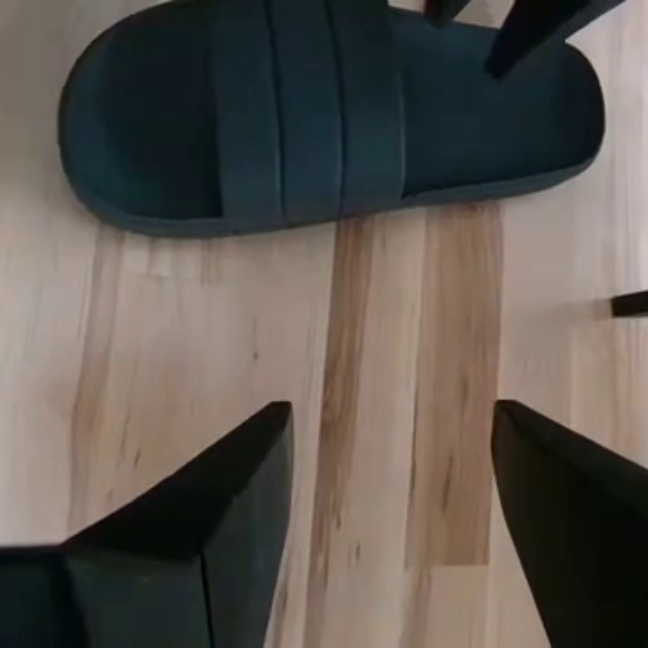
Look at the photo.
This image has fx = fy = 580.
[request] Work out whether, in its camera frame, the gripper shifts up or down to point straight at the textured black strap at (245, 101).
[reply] up
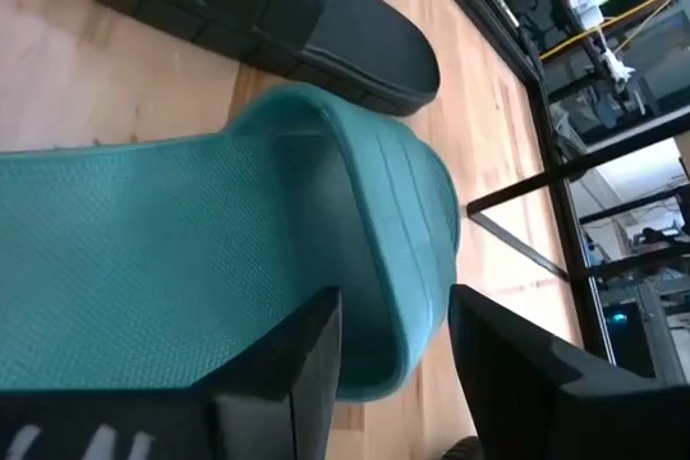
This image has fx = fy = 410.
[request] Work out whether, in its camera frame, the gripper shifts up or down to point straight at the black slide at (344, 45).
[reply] up
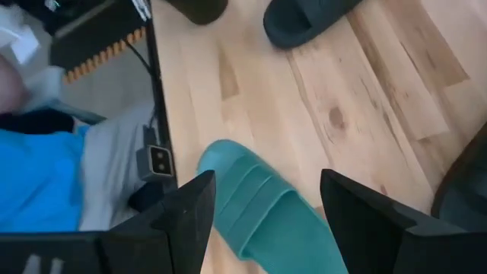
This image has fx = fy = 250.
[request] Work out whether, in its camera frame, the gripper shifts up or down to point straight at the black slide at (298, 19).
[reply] up
